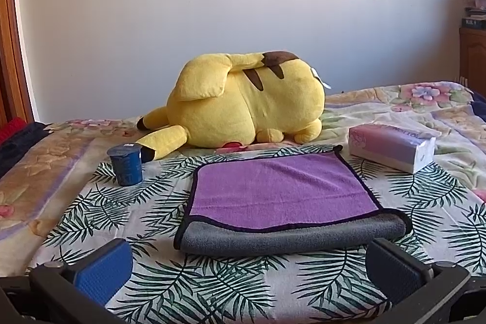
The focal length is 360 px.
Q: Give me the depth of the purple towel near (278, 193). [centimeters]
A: 58.0
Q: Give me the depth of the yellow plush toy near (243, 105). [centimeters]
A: 84.7
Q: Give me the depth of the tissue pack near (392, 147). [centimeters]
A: 63.0
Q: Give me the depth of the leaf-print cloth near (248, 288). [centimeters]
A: 37.1
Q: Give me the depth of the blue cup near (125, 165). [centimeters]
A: 63.7
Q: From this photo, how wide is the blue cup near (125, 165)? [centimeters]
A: 5.7
